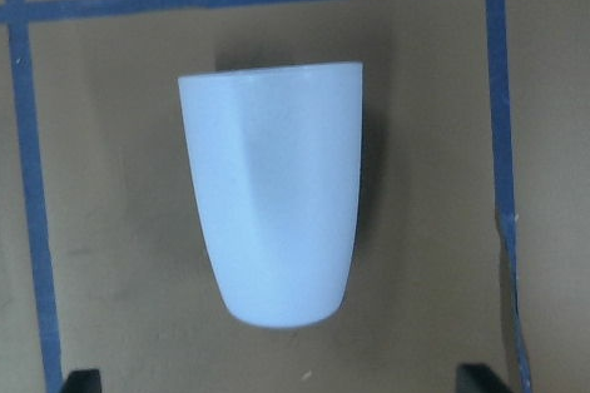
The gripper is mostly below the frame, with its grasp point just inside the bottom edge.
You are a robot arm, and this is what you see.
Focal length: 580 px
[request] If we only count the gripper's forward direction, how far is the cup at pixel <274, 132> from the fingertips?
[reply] About 7 centimetres, forward only.
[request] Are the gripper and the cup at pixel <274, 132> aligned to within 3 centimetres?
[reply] No
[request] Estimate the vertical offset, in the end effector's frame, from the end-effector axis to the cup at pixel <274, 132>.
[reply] It's 7 centimetres up in the gripper's frame.
